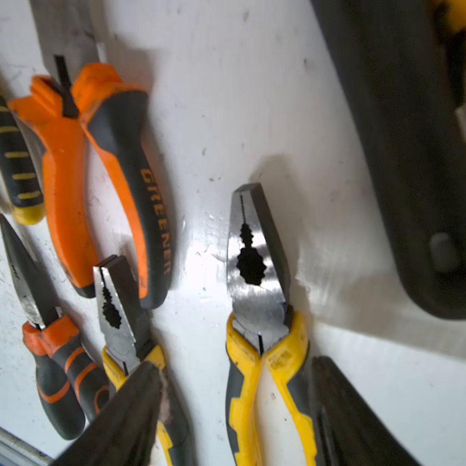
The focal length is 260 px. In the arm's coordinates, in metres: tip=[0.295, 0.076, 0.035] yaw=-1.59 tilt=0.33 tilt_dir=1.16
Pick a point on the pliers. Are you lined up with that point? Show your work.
Pliers: at (267, 331)
Where the gripper would land: (241, 350)
Error right in the image ≈ 0.010 m
Error up in the image ≈ 0.010 m
Image right, in the arm's axes = (cos(yaw), sin(yaw)) = (cos(-1.59), sin(-1.59)) = (-0.019, -1.000)
Image up, in the arm's axes = (-sin(yaw), cos(yaw)) = (1.000, -0.019)
Move = error right × image right + error up × image up = 0.010 × (-0.019, -1.000) + 0.010 × (1.000, -0.019) = (0.010, -0.010) m
New position = tip + move = (0.295, 0.076) + (0.010, -0.010) = (0.305, 0.066) m
Length of the move = √(0.010² + (-0.010)²) = 0.014 m
Lined up (within 0.02 m)? 0.014 < 0.02, so yes
